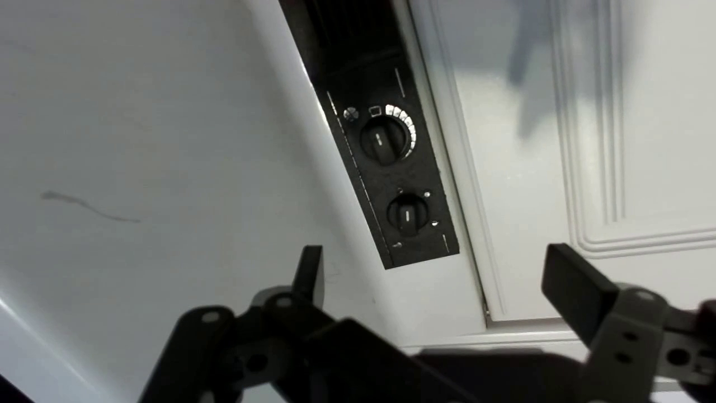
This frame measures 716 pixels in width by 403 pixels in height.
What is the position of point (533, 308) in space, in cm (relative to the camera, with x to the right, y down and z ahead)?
(12.2, 7.4, 29.0)

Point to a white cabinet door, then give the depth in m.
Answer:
(519, 195), 0.244 m

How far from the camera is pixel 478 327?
0.973ft

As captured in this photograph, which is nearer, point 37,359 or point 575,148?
point 37,359

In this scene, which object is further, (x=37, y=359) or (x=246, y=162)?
(x=246, y=162)

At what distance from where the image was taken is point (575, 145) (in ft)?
0.731

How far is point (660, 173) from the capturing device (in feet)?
0.731

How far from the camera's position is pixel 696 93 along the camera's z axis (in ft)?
0.651

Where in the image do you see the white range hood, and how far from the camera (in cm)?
(196, 157), 17.5 cm

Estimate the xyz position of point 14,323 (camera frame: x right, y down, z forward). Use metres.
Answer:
(-0.113, 0.039, 0.134)

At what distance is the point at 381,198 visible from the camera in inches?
9.64

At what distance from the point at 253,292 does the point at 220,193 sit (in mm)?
51

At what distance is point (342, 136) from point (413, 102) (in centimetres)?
4.3

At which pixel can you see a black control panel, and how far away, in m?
(391, 178), 0.238 m

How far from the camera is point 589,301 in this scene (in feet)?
0.423

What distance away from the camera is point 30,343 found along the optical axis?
0.138 meters

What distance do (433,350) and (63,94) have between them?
0.282 metres

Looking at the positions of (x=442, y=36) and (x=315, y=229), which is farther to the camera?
(x=315, y=229)

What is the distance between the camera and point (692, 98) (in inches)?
7.87

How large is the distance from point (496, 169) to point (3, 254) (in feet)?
0.725
